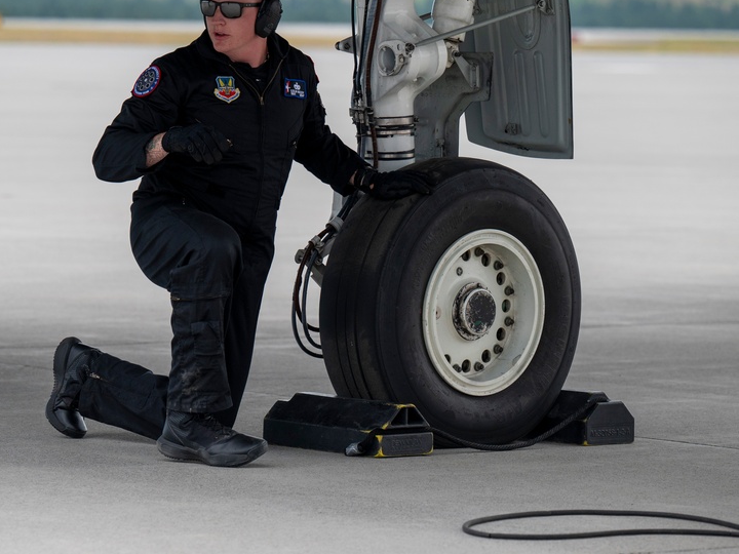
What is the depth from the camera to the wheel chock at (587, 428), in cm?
1248.7
